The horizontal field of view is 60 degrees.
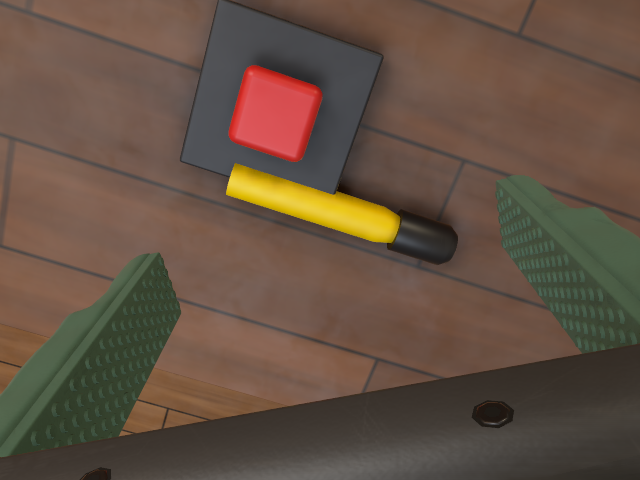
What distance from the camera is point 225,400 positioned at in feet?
4.71

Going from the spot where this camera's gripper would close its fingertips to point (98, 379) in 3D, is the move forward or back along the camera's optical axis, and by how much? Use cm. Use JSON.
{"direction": "back", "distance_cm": 5.3}

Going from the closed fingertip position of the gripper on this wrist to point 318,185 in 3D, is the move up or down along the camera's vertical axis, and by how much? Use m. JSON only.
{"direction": "up", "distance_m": 0.038}

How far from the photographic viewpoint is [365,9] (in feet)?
1.08

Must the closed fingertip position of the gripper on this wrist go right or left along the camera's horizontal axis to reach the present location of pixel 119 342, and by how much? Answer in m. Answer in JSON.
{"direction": "left", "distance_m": 0.056}

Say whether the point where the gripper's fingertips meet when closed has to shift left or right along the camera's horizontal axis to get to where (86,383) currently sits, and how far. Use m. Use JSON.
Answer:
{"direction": "left", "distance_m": 0.056}

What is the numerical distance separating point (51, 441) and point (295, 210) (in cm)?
25.1

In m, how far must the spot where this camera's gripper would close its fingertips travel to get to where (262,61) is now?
0.18

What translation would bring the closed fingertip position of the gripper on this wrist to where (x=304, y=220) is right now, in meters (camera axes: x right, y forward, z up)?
(-0.014, 0.195, 0.016)

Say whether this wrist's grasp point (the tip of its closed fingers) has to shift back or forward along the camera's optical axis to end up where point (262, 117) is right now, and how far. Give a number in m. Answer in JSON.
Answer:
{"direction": "forward", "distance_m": 0.130}

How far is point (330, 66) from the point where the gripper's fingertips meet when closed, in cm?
17.5

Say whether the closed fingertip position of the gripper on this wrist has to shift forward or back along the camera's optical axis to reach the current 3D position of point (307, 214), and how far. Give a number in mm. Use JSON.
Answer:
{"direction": "forward", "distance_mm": 168}

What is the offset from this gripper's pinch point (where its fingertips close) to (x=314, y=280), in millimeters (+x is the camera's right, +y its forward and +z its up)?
(-7, 211, -26)

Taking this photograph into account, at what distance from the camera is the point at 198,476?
6.7 centimetres

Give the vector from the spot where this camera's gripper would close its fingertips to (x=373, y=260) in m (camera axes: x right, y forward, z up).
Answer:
(0.034, 0.204, -0.011)

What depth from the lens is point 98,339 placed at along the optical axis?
0.451 feet

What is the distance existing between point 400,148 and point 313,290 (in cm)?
11.7

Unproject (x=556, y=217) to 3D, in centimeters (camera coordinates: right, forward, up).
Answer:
(5.8, 13.7, 0.6)

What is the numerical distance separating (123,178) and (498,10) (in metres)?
0.26

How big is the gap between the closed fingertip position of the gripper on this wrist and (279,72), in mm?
177
